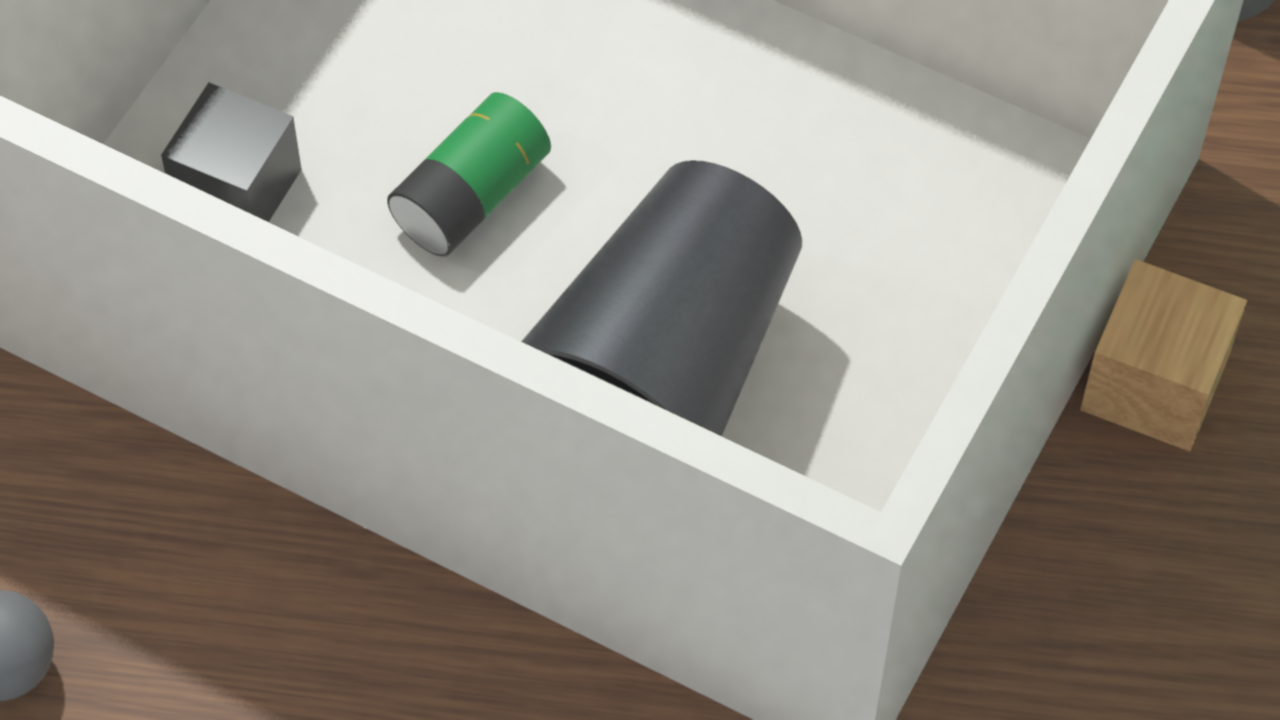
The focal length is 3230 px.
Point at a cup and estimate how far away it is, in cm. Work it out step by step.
Position in the image: (679, 293)
Endpoints: (604, 245), (769, 322)
Apparent span = √((769 - 604)² + (322 - 245)²) = 182 px
True span ≈ 6.7 cm
Depth = focal length × true span / apparent span = 3230 × 6.7 / 182 = 118.9 cm
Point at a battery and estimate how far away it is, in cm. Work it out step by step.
Position in the image: (469, 174)
Endpoints: (408, 235), (531, 112)
Apparent span = √((531 - 408)² + (235 - 112)²) = 174 px
True span ≈ 6.8 cm
Depth = focal length × true span / apparent span = 3230 × 6.8 / 174 = 126.2 cm
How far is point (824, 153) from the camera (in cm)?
128.6
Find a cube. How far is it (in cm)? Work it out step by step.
Position in the image: (1162, 354)
Endpoints: (1133, 429), (1190, 279)
Apparent span = √((1190 - 1133)² + (429 - 279)²) = 160 px
True span ≈ 6.1 cm
Depth = focal length × true span / apparent span = 3230 × 6.1 / 160 = 123.1 cm
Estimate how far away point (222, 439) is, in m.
1.206
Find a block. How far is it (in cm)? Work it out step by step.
Position in the image: (235, 151)
Endpoints: (182, 122), (296, 177)
Apparent span = √((296 - 182)² + (177 - 122)²) = 127 px
True span ≈ 5.2 cm
Depth = focal length × true span / apparent span = 3230 × 5.2 / 127 = 132.3 cm
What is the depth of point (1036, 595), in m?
1.194
